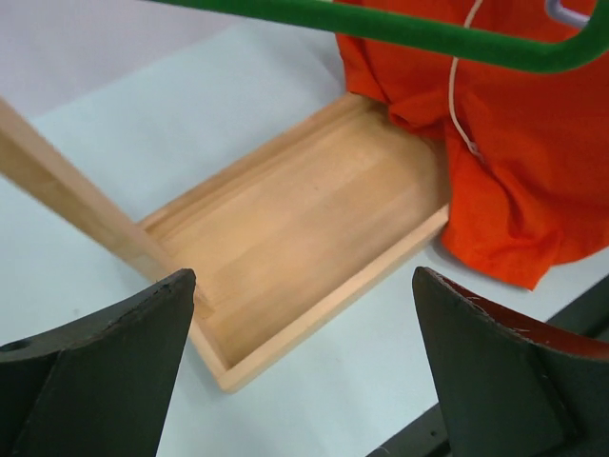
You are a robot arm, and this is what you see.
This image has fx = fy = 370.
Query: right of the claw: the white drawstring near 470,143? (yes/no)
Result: Yes
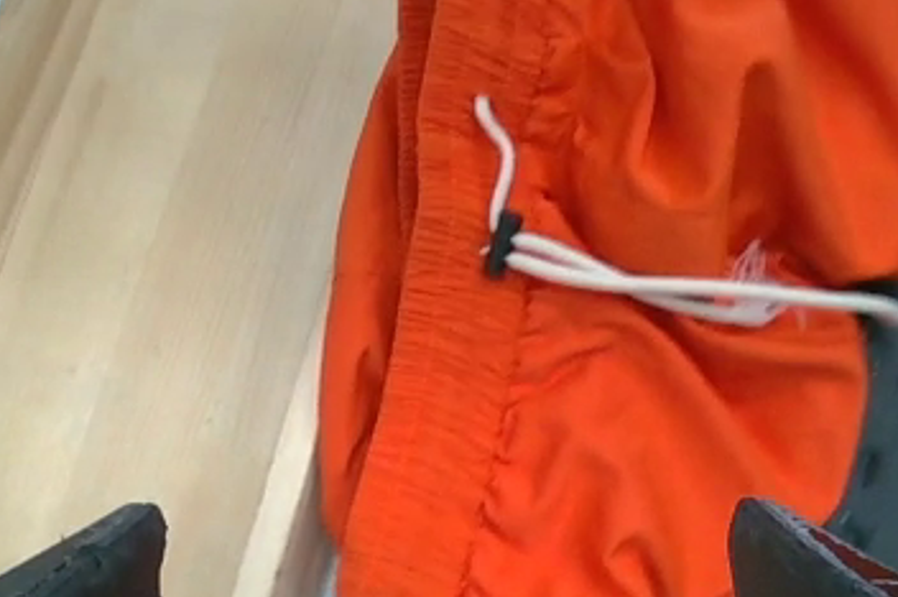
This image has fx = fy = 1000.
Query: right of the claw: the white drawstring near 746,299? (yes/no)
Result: Yes
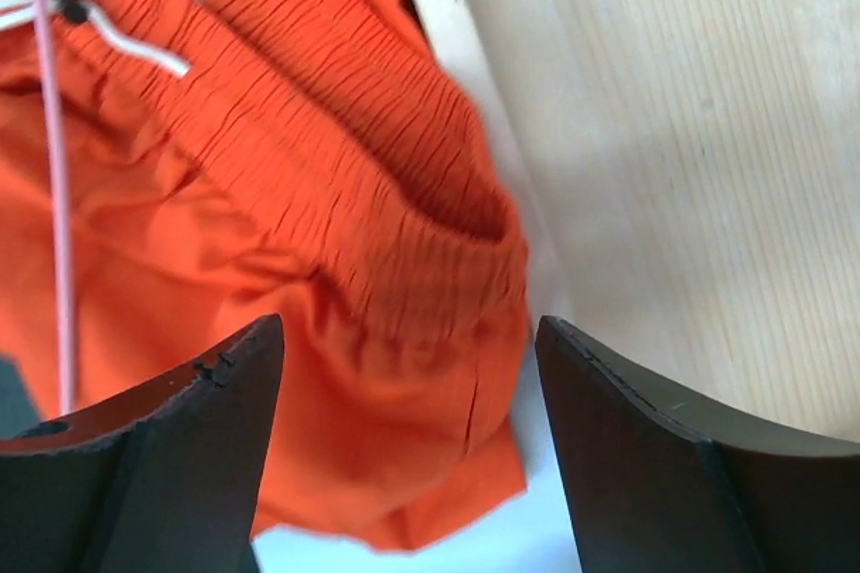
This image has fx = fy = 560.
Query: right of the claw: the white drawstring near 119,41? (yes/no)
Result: No
